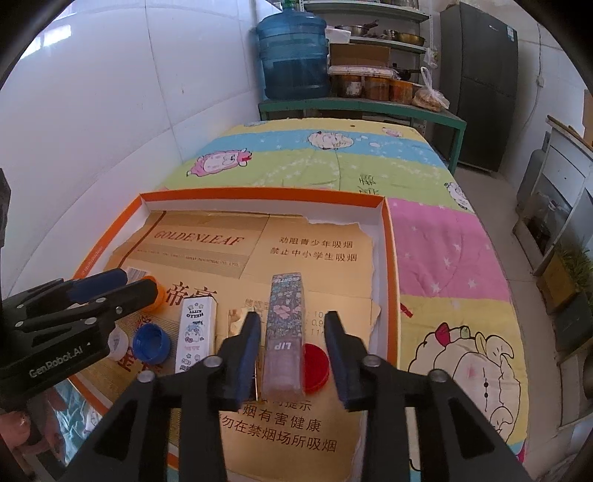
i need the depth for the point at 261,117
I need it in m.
0.766 metres
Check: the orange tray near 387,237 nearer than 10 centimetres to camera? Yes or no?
No
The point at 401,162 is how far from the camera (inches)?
12.3 inches
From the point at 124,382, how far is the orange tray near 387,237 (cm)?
23.8 centimetres
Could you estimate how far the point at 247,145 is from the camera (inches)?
15.7 inches
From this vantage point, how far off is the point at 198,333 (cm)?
13.6 centimetres
